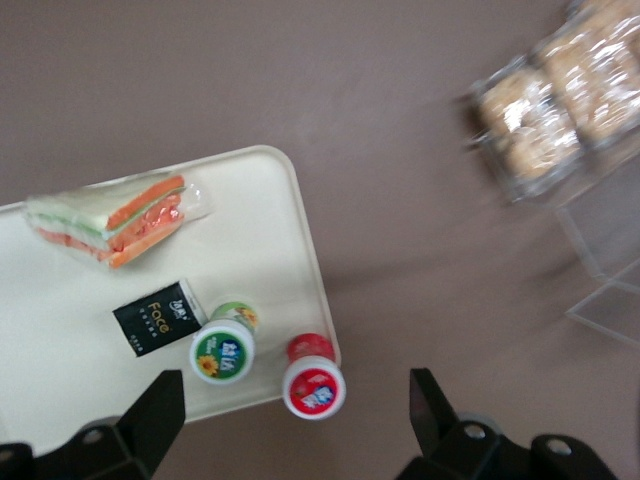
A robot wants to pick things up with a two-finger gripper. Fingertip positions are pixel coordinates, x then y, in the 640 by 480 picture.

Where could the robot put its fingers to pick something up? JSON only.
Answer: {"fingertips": [[189, 327], [264, 357]]}

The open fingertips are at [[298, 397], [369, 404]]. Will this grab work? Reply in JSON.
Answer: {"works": false, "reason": "finger_hits_object"}

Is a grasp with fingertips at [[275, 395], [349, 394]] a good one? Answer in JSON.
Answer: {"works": true}

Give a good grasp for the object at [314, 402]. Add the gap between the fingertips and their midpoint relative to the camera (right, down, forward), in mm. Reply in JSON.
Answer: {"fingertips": [[272, 381], [351, 371]], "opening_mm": 77, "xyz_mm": [-11, 132, 374]}

